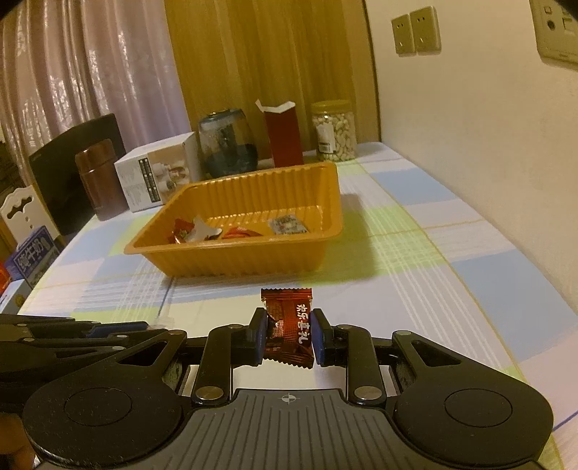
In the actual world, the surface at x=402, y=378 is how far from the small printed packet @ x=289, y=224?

Roughly 11.6 inches.

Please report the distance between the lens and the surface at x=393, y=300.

Roughly 10.1 inches.

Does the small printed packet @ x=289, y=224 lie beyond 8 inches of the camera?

Yes.

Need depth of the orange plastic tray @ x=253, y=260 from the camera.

Roughly 11.9 inches.

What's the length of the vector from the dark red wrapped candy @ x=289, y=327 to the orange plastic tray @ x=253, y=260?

Roughly 6.6 inches.

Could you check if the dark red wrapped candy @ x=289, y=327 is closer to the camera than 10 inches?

Yes.

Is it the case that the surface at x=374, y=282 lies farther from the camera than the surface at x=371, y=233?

No.

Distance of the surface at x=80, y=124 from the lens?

Roughly 25.7 inches.

